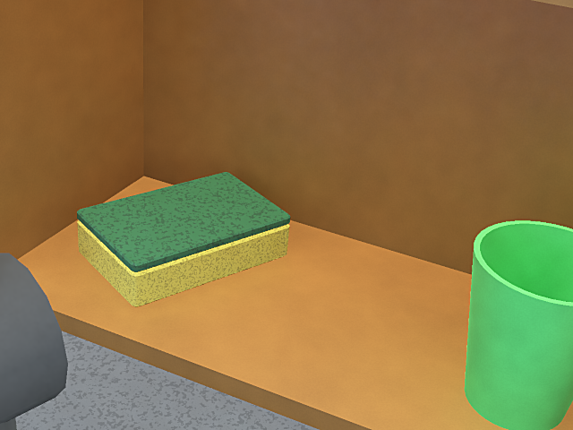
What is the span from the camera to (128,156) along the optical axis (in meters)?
0.598

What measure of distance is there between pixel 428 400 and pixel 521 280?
0.267 feet

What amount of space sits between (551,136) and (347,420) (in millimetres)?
207

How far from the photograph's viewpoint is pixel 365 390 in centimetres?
43.2

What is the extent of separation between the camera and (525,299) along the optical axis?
1.204ft

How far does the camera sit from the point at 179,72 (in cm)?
57.2

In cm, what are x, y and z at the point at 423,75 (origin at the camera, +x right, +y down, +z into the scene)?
(8.3, -8.5, 49.7)

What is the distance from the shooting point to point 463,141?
1.653 ft

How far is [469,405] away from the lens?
428mm

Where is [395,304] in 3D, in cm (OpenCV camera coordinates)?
(6.7, 5.5, 50.3)

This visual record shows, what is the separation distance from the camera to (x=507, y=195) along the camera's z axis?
0.506 m

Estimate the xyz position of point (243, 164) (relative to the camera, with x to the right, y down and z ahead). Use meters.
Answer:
(-0.030, -0.036, 0.582)

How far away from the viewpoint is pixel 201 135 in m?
0.587

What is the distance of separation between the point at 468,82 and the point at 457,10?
4.3cm

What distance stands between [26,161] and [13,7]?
93mm

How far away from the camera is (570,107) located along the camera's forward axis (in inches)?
18.39

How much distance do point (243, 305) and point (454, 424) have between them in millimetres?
143

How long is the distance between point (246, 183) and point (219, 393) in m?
0.189
